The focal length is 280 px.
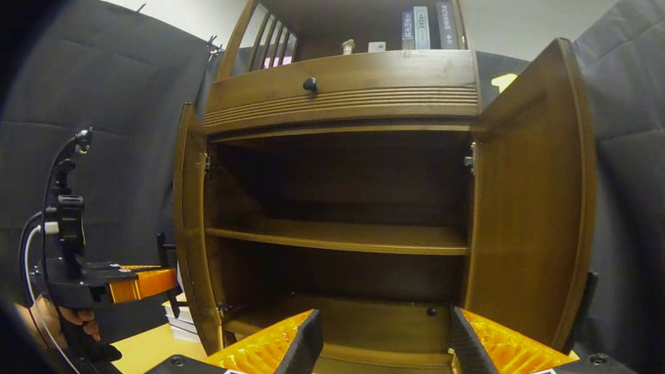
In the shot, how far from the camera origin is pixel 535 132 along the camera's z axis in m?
0.163

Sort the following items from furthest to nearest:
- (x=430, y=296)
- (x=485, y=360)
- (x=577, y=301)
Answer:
(x=430, y=296) → (x=577, y=301) → (x=485, y=360)

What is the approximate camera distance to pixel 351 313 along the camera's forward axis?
716 millimetres

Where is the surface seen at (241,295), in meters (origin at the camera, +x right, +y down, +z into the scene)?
(-0.269, 0.334, 0.674)

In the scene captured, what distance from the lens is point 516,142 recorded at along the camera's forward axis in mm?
203

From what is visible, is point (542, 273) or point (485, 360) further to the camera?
point (542, 273)

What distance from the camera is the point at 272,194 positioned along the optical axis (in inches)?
33.42

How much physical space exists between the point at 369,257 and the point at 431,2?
903 millimetres

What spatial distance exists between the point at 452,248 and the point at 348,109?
311 mm

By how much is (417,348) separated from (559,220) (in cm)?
53.1

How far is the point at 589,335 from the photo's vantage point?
447 mm

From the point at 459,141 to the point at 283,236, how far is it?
40.5cm

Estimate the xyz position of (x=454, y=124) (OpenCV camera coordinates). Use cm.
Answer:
(18.8, -11.5, 38.3)

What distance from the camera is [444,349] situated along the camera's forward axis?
0.462 m

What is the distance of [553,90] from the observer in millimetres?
124

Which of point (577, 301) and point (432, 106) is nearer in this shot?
point (577, 301)

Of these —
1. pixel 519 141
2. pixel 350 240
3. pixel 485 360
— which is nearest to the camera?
pixel 485 360

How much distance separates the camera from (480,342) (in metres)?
0.085

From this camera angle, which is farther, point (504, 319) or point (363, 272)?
point (363, 272)

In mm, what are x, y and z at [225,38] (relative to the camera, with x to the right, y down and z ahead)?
(-687, -987, 1295)

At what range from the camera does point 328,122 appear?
44.8cm

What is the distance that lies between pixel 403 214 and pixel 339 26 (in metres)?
0.755

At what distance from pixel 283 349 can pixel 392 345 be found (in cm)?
54.6
